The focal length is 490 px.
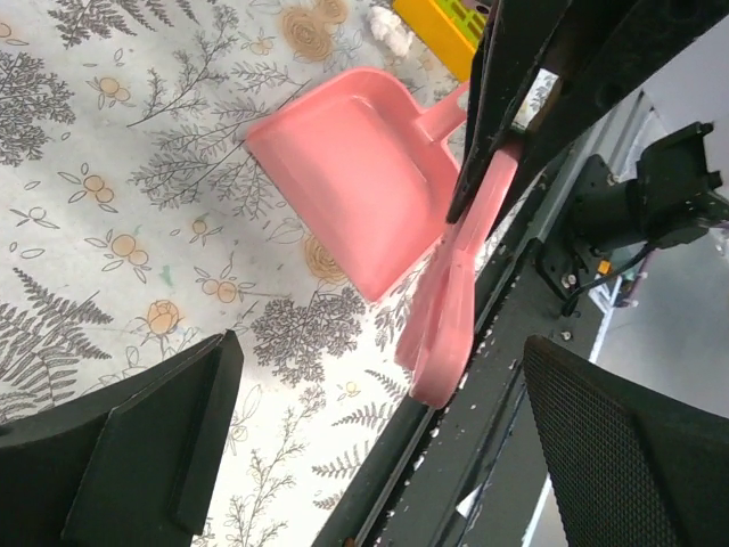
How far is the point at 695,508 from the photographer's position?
0.06 metres

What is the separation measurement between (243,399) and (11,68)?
214 mm

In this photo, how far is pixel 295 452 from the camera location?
0.30 meters

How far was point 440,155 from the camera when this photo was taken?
383 millimetres

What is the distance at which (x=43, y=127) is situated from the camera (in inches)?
10.41

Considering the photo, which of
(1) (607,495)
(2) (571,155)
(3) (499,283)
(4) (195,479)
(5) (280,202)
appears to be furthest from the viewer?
(2) (571,155)

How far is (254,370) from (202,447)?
0.18 metres

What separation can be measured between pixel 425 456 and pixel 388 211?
0.18 meters

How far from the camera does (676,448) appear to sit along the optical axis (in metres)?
0.07

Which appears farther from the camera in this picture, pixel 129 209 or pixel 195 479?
pixel 129 209

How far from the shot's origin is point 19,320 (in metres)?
0.24

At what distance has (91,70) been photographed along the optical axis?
28.4cm

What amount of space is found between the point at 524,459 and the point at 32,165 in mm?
391

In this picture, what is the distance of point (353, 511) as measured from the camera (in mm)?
312

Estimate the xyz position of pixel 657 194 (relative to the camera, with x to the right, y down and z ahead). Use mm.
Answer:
(255, -69, 412)

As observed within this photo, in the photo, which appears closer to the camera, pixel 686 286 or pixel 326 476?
pixel 326 476

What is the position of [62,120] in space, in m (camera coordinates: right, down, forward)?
(-0.162, -0.082, 0.269)

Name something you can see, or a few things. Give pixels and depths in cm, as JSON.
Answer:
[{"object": "dustpan", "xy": [355, 194], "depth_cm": 36.4}, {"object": "brush", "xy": [453, 308], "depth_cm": 14.3}]
